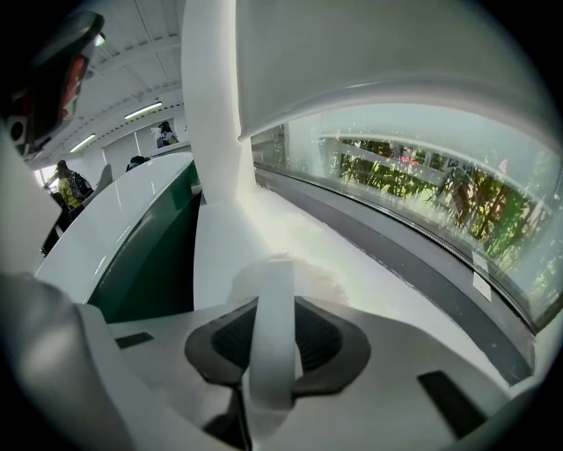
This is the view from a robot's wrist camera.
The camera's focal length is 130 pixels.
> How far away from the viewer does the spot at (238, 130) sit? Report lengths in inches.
It's about 14.5in away.
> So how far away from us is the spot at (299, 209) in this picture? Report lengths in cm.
36.6cm or so.
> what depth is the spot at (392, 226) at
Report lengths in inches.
7.9in from the camera.
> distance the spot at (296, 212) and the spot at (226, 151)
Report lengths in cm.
Around 31.3cm, point to point.
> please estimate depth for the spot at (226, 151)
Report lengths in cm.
38.8cm or so.
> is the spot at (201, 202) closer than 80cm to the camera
yes
